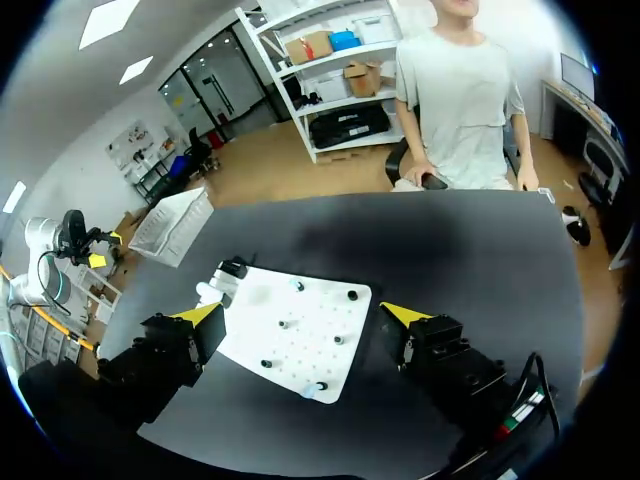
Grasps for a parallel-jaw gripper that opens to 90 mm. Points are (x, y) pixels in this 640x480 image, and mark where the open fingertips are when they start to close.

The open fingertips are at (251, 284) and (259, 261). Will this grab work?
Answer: No

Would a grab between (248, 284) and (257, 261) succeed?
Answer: No

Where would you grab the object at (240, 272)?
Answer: [[229, 281], [241, 261]]

